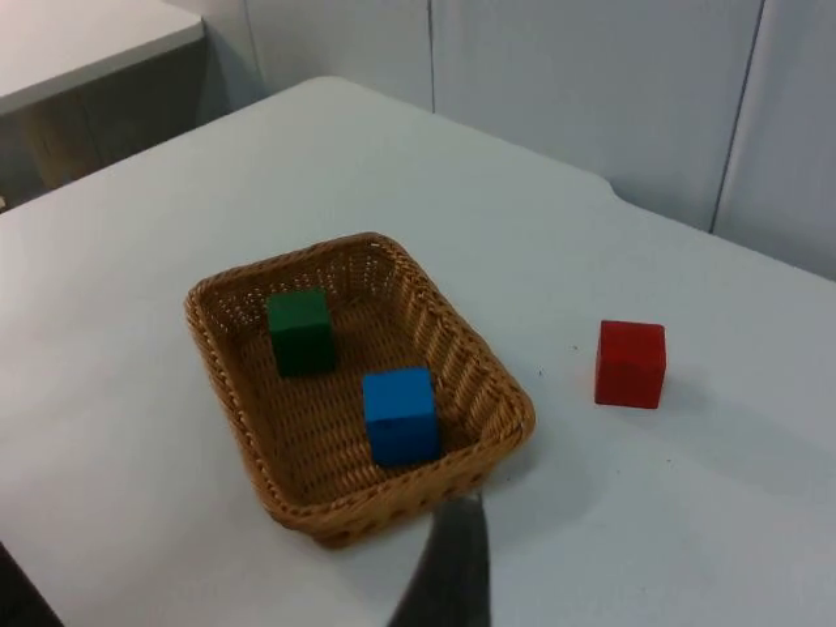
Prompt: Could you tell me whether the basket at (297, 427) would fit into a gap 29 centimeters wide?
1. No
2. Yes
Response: 2.

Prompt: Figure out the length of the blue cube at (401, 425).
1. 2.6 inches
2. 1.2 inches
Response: 1.

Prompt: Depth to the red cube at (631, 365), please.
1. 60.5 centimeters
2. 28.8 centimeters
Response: 1.

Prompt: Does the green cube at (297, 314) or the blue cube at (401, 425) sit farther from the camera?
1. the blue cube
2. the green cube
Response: 2.

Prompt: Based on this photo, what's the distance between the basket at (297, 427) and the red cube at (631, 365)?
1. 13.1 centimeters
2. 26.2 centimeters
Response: 2.

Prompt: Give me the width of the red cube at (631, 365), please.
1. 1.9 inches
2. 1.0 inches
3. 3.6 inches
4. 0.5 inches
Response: 1.

